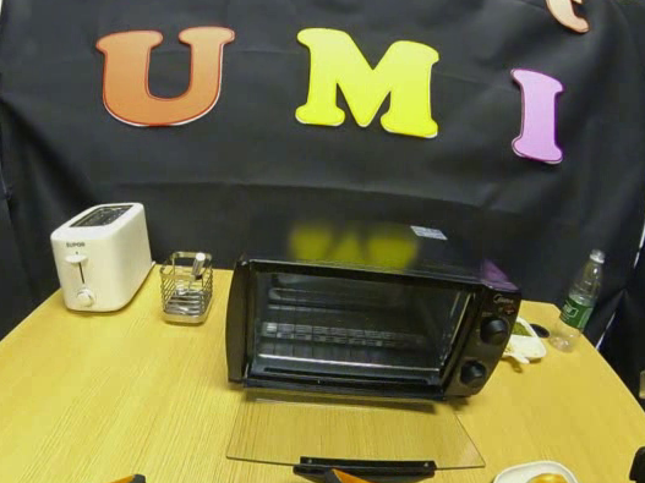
The straight-line distance between the point at (x=583, y=295) and the white toaster at (x=100, y=256) is 803 mm.
The direct distance between the black electric oven at (x=370, y=320) and the point at (x=353, y=325) works out to 31 mm.
From the camera's viewpoint, the closer of the black electric oven at (x=370, y=320) and the point at (x=515, y=300) is the point at (x=515, y=300).
The 3D distance between the point at (x=45, y=451) and the point at (x=121, y=140) comes to 728 mm.
Looking through the camera, the white toaster at (x=100, y=256) is about 519 mm away.
